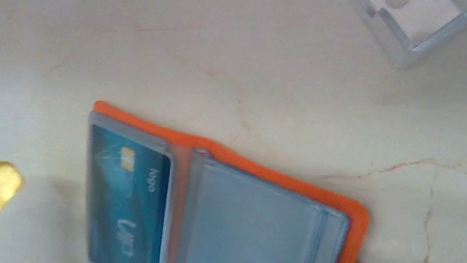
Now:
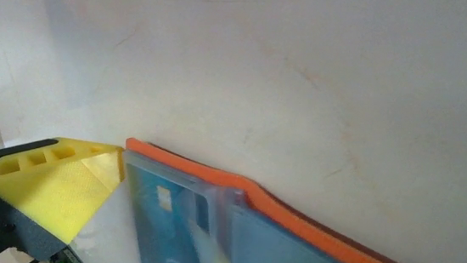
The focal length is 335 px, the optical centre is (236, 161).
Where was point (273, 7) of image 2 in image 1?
[186, 31]
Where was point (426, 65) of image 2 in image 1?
[277, 58]
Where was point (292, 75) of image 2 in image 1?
[202, 75]
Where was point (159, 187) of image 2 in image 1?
moved
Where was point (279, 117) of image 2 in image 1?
[195, 106]
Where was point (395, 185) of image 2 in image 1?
[272, 134]
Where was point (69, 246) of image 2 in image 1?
out of view
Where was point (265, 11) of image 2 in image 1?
[180, 35]
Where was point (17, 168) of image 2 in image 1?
out of view
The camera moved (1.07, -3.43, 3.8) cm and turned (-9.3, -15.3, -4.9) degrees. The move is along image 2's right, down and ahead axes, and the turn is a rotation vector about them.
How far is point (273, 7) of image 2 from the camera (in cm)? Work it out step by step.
In image 1: (186, 31)
Lens distortion: small
Corrected for the turn = (186, 31) rotated by (9.3, 15.3, 4.9) degrees = (290, -37)
Parallax in y = -37 - 7 = -44 px
Pixels from centre = -37 - 161 = -198 px
Depth = (focal length × move down - pixels from centre × move ahead) / parallax = (335 × (-3.43) - (-198) × 3.8) / (-44) = (-1149.05 - (-752.4)) / (-44) = -396.65 / (-44) = 9.0 cm
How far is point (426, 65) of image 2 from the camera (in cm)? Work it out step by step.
In image 1: (277, 58)
Lens distortion: small
Corrected for the turn = (277, 58) rotated by (9.3, 15.3, 4.9) degrees = (393, -8)
Parallax in y = -8 - 65 = -73 px
Pixels from centre = -8 - 161 = -169 px
Depth = (focal length × move down - pixels from centre × move ahead) / parallax = (335 × (-3.43) - (-169) × 3.8) / (-73) = (-1149.05 - (-642.2)) / (-73) = -506.85 / (-73) = 6.9 cm
